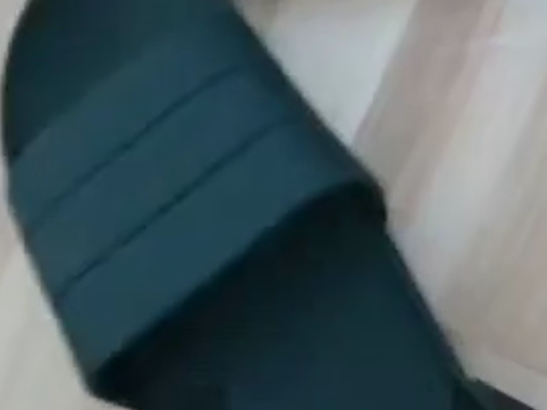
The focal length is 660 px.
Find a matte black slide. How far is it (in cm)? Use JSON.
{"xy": [195, 201], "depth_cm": 15.4}
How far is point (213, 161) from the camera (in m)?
0.155
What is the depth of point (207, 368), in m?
0.181
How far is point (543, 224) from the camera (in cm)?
20.0
